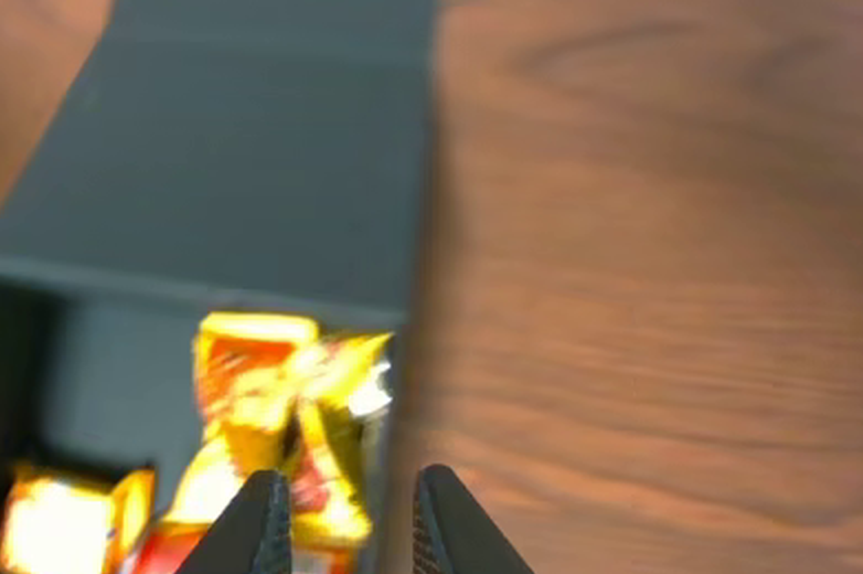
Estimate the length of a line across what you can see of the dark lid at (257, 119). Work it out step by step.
Actual span ≈ 20.2 cm
Endpoints: (66, 94), (427, 142)
Apparent span = √((427 - 66)² + (142 - 94)²) = 364 px
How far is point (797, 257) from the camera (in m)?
0.389
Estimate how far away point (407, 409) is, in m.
0.386
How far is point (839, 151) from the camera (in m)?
0.399
